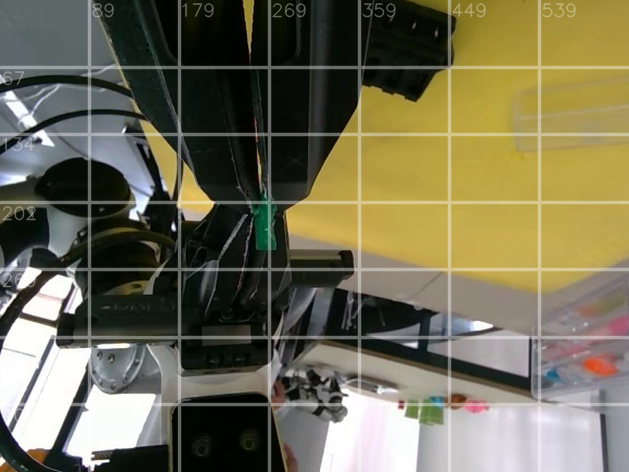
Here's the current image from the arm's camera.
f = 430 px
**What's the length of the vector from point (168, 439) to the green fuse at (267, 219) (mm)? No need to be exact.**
around 107 millimeters

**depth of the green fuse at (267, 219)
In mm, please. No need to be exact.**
around 100 millimeters

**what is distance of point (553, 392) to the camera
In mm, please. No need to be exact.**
around 640 millimeters

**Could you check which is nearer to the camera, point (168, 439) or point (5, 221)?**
point (168, 439)

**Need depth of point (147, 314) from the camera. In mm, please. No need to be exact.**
around 159 millimeters

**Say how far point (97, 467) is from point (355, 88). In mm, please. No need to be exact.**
around 155 millimeters

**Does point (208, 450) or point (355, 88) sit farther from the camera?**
point (208, 450)

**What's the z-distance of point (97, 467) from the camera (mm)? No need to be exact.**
around 146 millimeters

